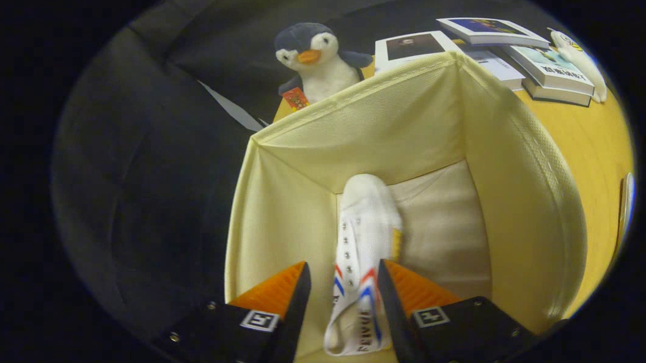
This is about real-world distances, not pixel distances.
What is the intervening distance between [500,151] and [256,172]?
19.7 centimetres

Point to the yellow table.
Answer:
(593, 142)

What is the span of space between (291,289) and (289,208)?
104 mm

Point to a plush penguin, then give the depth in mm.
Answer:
[312, 60], 250 mm

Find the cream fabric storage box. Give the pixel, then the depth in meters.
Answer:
(514, 203), 0.091 meters

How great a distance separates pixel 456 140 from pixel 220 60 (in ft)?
2.685

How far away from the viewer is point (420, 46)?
0.270 m

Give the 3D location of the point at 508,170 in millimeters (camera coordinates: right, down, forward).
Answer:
(125, -10, 93)

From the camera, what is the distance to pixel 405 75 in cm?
11.2

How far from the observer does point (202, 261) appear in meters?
0.524

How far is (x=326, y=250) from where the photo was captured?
21.2cm

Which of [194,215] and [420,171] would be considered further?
[194,215]

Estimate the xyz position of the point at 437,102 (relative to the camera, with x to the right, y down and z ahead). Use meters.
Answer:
(0.090, -0.074, 0.132)

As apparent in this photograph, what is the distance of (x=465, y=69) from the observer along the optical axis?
0.091m

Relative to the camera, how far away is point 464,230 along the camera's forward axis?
0.178 metres

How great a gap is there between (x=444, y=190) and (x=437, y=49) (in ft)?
0.983

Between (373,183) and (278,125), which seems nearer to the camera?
(278,125)

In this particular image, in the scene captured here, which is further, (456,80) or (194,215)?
(194,215)

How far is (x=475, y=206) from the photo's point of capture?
0.587ft

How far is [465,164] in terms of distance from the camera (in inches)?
7.92
